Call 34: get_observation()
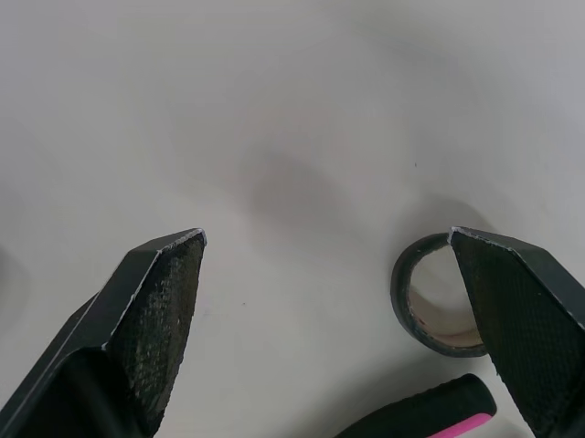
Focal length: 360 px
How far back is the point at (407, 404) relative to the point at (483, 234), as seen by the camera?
approx. 3.3cm
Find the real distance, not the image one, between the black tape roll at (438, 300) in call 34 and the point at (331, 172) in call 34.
approx. 6.4cm
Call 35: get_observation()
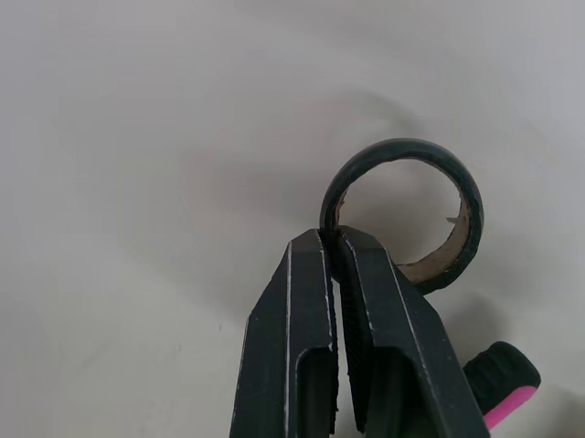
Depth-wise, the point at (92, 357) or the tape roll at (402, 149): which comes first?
the tape roll at (402, 149)
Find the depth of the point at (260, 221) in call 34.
approx. 13.4cm
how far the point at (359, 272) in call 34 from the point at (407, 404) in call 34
approx. 4.9cm
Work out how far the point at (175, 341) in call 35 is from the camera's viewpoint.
approx. 11.4cm
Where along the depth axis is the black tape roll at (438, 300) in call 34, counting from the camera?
approx. 13.5cm
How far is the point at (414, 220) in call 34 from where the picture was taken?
approx. 13.9cm
